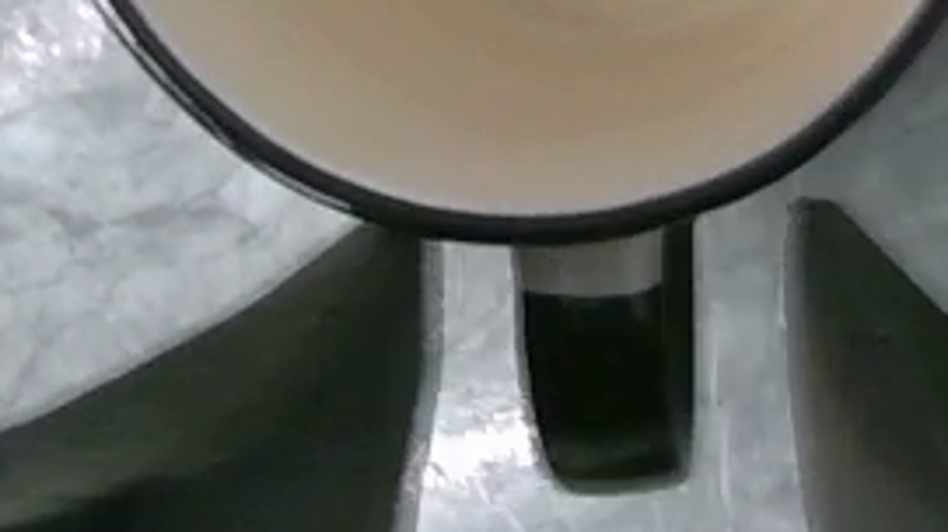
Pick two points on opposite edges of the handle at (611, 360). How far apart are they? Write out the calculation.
Real size ≈ 1.6 cm
Endpoints: (526, 367), (690, 355)
Apparent size = √((690 - 526)² + (367 - 355)²) = 164 px
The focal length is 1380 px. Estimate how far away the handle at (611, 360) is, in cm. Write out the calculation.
Depth = focal length · real size / apparent size = 1380 · 1.6 / 164 = 13.5 cm
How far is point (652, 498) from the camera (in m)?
0.216
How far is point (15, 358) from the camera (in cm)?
21.9
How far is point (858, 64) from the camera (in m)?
0.120
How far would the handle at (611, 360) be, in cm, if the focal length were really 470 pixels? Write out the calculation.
Depth = focal length · real size / apparent size = 470 · 1.6 / 164 = 4.6 cm
